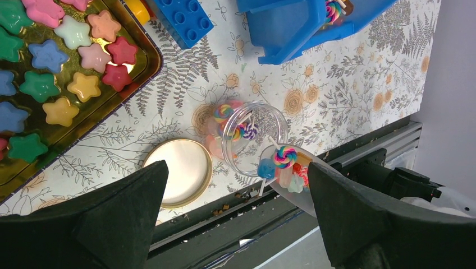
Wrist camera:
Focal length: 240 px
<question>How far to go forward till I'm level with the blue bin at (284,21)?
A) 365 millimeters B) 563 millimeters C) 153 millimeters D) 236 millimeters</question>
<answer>C)</answer>
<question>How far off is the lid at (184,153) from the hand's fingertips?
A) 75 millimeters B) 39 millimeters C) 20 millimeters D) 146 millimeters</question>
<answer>D)</answer>
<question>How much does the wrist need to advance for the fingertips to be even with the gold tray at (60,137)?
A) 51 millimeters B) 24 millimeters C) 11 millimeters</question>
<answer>A)</answer>
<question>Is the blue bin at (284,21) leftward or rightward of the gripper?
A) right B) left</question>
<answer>A)</answer>
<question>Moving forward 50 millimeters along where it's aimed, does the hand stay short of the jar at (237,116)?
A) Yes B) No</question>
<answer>A)</answer>
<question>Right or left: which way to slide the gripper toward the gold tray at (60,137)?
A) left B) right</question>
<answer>A)</answer>
